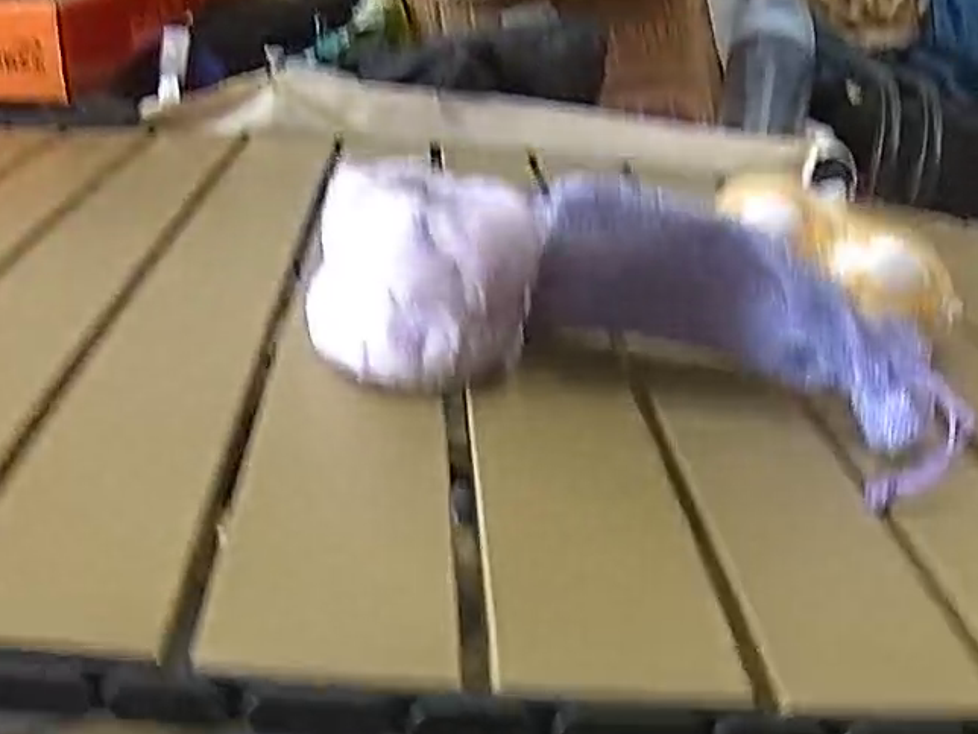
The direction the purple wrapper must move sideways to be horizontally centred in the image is left.
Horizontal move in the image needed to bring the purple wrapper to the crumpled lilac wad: left.
